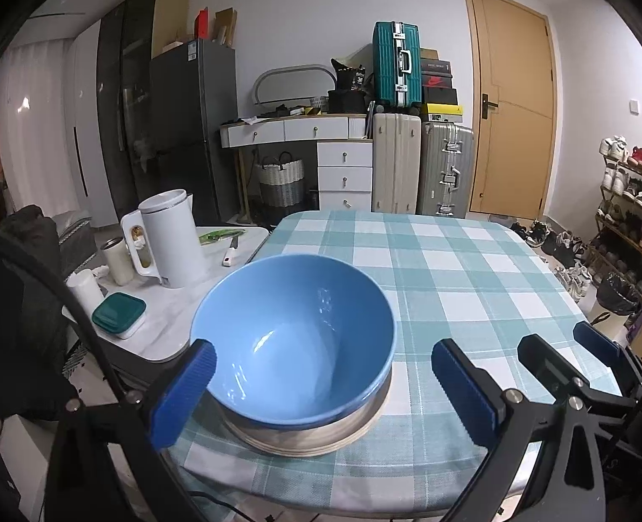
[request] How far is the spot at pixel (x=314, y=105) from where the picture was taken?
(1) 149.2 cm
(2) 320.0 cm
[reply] 1
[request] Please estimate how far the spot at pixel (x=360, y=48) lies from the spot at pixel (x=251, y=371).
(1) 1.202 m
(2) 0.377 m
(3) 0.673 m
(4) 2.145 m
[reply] 4
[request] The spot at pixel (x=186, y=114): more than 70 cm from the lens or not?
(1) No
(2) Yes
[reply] 2
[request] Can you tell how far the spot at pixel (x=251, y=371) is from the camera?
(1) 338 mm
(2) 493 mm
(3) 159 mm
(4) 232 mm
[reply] 4
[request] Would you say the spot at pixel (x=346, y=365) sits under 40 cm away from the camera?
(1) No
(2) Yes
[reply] 2
